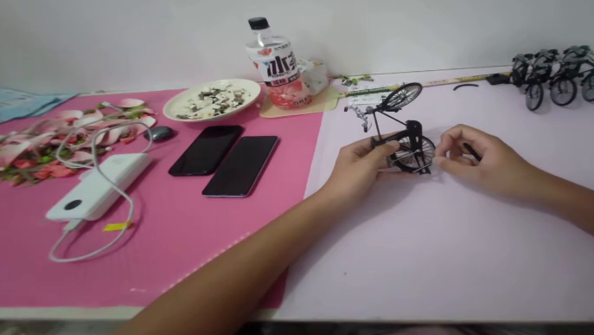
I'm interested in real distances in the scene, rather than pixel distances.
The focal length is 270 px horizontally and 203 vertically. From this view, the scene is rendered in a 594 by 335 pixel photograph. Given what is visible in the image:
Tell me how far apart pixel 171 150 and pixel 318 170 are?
305 millimetres

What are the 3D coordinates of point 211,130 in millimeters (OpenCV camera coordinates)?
(-168, -105, 610)

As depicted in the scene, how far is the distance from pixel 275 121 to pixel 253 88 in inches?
6.95

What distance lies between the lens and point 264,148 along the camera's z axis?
0.520 metres

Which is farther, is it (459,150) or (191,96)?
(191,96)

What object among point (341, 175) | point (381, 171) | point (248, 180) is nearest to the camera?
point (341, 175)

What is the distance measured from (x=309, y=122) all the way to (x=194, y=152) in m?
0.217

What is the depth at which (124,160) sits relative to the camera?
0.559 m

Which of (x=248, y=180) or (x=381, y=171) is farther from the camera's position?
(x=248, y=180)

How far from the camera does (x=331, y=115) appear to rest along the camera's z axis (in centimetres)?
54.1

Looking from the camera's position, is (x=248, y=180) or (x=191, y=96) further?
(x=191, y=96)

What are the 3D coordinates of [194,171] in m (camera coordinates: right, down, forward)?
(-0.166, 0.004, 0.525)

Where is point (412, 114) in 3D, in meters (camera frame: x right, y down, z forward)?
(0.224, -0.136, 0.486)

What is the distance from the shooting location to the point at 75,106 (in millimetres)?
893

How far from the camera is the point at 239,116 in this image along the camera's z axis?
620 millimetres

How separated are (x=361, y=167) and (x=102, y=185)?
1.367 ft

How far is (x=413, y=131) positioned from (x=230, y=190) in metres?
0.300

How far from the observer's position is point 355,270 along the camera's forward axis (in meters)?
0.324

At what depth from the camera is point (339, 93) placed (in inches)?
23.48

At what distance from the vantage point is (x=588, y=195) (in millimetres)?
224

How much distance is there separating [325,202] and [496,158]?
208mm

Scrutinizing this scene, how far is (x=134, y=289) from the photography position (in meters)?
0.394

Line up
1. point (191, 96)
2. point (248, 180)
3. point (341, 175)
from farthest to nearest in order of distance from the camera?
1. point (191, 96)
2. point (248, 180)
3. point (341, 175)
